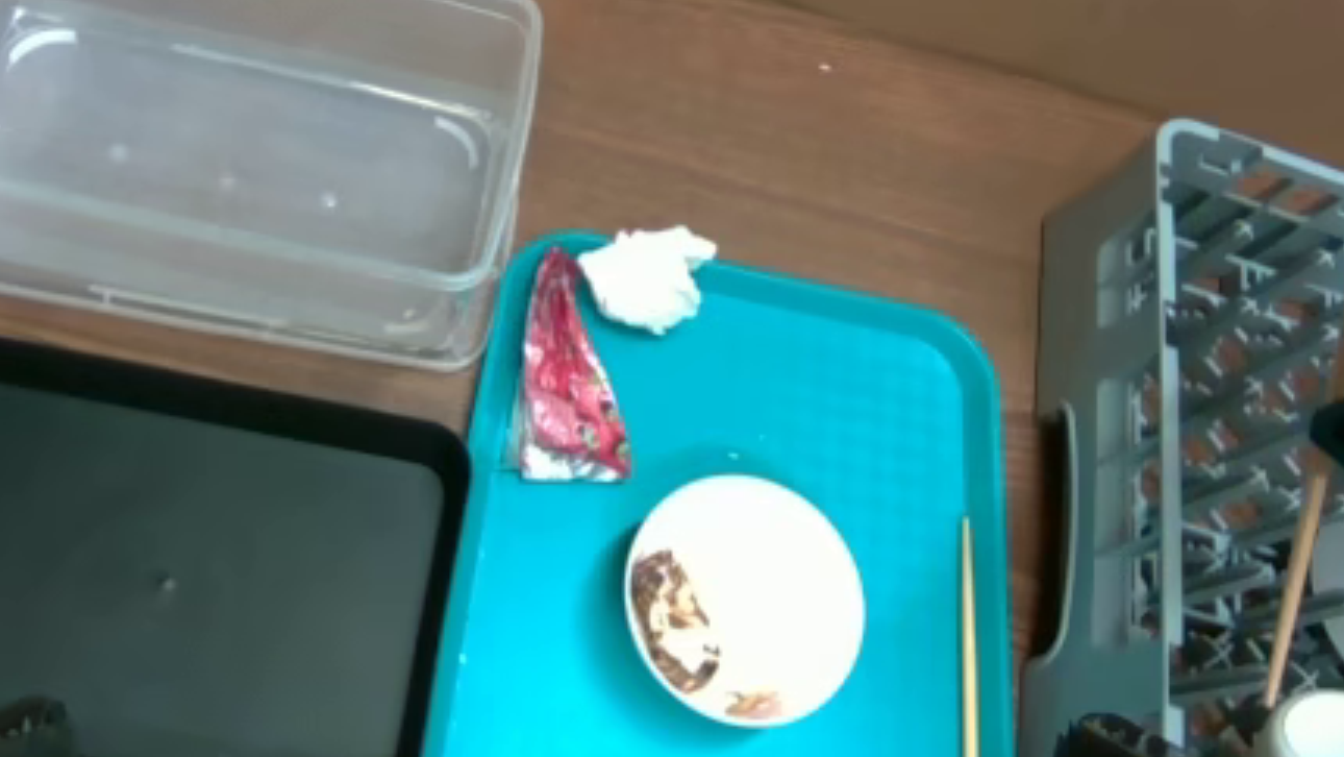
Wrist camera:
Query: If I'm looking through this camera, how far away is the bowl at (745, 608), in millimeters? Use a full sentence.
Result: Seen from the camera, the bowl at (745, 608) lies at a depth of 515 mm.
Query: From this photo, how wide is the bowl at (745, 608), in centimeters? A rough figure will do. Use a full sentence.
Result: The bowl at (745, 608) measures 12 cm across.
